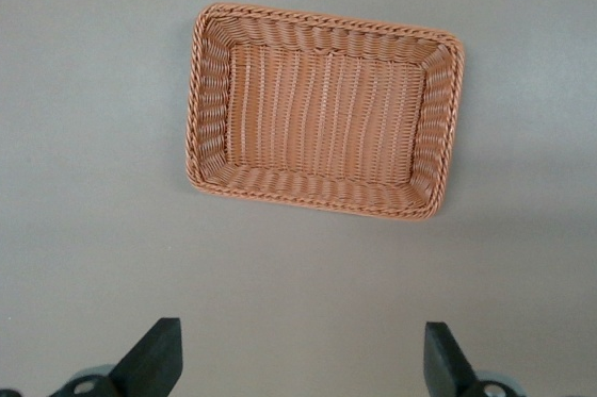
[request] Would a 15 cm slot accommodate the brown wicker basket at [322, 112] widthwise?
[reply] no
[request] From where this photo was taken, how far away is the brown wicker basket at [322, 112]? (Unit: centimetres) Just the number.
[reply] 58.6
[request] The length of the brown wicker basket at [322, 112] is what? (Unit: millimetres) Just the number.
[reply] 342
